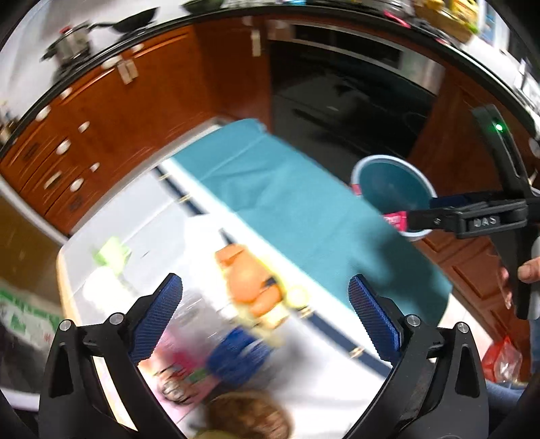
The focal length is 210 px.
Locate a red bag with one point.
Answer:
(500, 358)

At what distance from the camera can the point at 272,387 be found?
0.628ft

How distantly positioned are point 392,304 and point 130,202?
1.437ft

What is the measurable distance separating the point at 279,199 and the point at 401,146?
46.7cm

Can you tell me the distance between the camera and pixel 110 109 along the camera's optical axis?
69.5cm

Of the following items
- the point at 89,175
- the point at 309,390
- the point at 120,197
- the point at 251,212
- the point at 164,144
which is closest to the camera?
the point at 309,390

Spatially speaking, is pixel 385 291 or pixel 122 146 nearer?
pixel 385 291

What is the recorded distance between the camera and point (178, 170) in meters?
0.39

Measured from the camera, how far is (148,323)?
0.07 m

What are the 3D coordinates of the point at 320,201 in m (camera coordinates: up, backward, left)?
(0.030, -0.329, -0.092)

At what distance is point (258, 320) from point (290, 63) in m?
0.77

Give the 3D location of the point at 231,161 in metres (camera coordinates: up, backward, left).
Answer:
(0.112, -0.390, 0.063)

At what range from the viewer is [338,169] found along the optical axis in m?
0.80

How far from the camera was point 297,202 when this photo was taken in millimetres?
329

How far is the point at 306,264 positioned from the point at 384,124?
512mm

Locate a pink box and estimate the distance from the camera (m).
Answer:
(179,371), 0.172 m

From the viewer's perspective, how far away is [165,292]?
0.289ft

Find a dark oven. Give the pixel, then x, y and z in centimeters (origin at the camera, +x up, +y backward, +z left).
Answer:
(338, 91), at (40.7, -54.2, -23.6)

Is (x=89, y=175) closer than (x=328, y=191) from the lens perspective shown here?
No

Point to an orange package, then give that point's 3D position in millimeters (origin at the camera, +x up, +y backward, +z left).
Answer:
(250,280), at (-73, -241, 17)

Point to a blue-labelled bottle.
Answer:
(236,355)

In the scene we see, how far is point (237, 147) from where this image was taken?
0.41 meters
